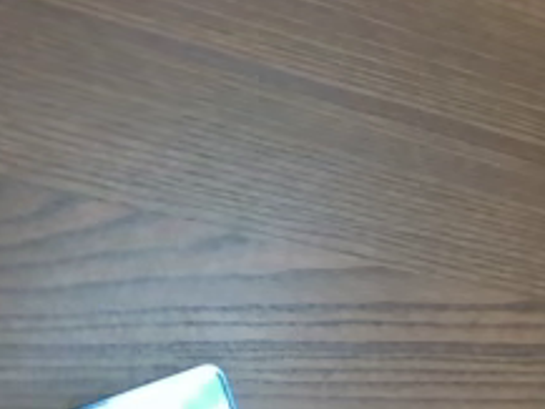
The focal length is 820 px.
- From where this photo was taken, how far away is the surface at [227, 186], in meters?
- ~0.417 meters
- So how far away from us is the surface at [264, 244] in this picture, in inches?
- ~16.4 inches
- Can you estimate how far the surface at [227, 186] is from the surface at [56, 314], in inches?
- ~4.1 inches
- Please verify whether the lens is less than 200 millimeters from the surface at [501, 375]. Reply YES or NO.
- NO
